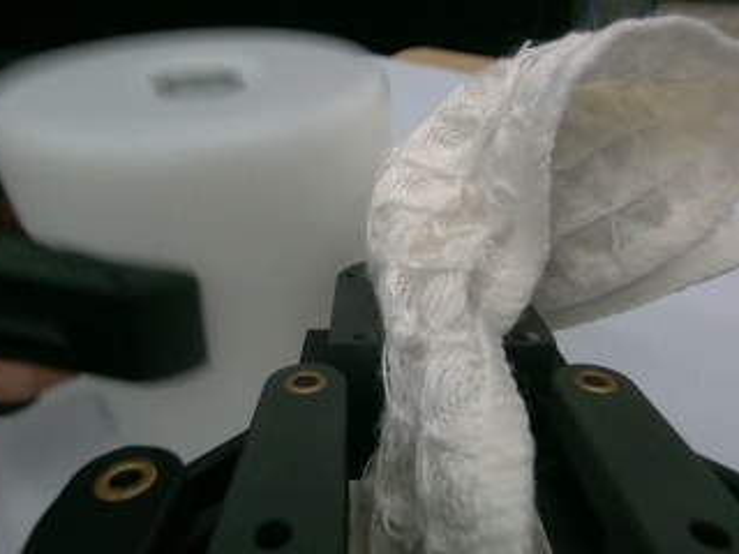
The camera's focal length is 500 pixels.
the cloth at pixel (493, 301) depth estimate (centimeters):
7.9
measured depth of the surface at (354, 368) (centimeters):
8.2
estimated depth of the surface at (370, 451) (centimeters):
8.2
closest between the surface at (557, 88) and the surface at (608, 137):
surface at (557, 88)
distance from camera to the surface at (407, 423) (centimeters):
7.2
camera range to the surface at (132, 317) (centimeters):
8.5
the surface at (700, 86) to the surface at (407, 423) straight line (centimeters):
8.5
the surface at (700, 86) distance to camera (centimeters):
9.4
